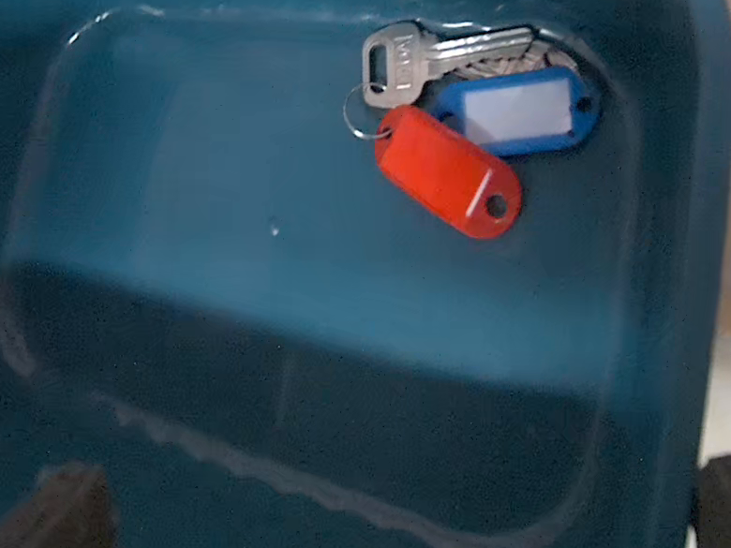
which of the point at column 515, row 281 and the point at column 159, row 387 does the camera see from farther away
The point at column 159, row 387.

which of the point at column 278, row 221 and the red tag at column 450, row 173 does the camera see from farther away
The point at column 278, row 221.

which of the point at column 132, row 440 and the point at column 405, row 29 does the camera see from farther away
The point at column 132, row 440.

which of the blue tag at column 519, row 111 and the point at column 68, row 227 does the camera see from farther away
The point at column 68, row 227.

